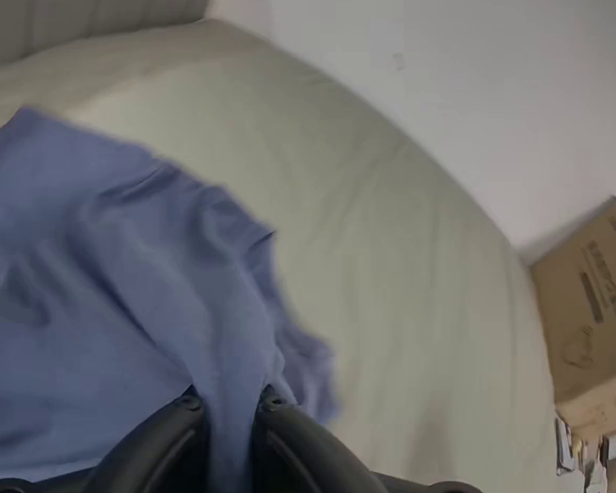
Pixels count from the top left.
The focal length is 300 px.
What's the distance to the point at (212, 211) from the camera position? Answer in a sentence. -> Along the camera's viewing axis, the point at (212, 211) is 27.8 cm out.
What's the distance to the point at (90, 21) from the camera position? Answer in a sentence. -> Along the camera's viewing axis, the point at (90, 21) is 34.6 cm out.
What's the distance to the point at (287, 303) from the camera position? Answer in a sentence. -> Along the camera's viewing axis, the point at (287, 303) is 28.1 cm out.
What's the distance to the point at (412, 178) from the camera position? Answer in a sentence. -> Along the camera's viewing axis, the point at (412, 178) is 68.8 cm out.
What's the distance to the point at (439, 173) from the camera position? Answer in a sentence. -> Along the camera's viewing axis, the point at (439, 173) is 87.1 cm out.
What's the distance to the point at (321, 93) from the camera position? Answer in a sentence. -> Along the camera's viewing axis, the point at (321, 93) is 70.8 cm out.
